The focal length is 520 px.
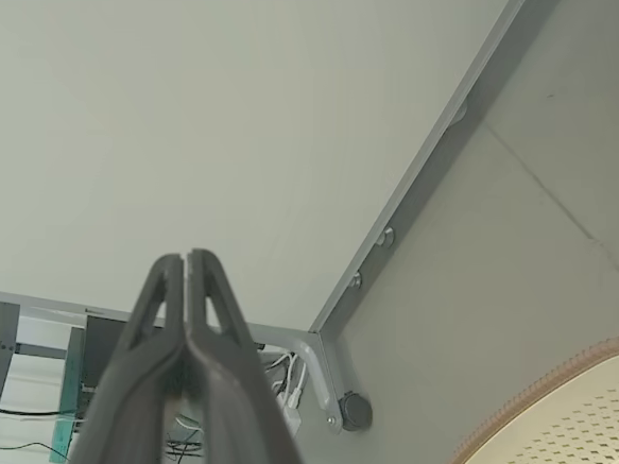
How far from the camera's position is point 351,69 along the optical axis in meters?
0.711

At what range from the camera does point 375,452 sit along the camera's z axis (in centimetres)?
90.9

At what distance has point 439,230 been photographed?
33.79 inches

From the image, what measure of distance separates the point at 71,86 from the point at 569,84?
0.605 metres

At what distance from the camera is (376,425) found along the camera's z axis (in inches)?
36.30

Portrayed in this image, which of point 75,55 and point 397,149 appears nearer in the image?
point 75,55

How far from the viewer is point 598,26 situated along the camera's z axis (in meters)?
0.664

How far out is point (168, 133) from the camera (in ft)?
2.282

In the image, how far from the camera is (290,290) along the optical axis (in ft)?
3.103

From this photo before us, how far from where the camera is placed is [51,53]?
0.582 m

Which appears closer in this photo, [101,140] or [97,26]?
[97,26]

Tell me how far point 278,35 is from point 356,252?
0.405 meters

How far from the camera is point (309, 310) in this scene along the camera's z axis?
0.989 m

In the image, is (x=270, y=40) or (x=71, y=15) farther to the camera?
(x=270, y=40)

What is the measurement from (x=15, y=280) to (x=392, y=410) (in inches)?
24.79

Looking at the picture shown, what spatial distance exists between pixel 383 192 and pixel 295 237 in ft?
0.499

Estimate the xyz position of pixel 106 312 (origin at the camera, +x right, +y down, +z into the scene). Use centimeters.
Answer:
(-34.8, 14.6, 87.5)

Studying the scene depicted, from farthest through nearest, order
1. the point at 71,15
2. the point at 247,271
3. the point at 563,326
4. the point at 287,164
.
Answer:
the point at 247,271 → the point at 287,164 → the point at 563,326 → the point at 71,15

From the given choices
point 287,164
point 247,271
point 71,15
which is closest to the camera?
point 71,15

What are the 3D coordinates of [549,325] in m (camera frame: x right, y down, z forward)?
(0.255, 0.100, 0.663)

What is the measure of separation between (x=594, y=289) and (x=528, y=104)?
251 millimetres

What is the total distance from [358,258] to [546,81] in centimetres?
38.2

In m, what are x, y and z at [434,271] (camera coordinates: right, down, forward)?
(0.177, 0.057, 0.851)
